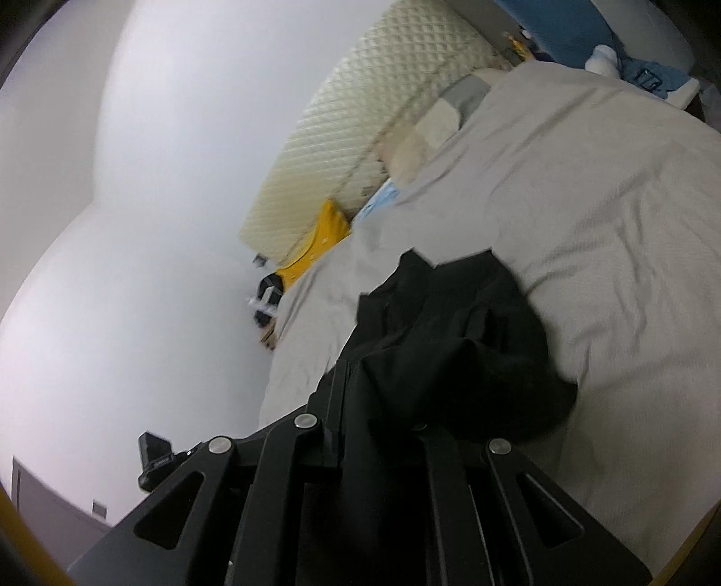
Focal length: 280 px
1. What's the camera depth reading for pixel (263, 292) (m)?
2.03
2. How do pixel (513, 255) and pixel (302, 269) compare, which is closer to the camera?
pixel (513, 255)
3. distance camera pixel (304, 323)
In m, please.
1.18
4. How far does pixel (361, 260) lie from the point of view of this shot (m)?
0.94
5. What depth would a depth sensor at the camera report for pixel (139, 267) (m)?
1.60
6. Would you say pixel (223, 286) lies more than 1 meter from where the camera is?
Yes.
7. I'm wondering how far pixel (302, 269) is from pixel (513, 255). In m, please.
1.25
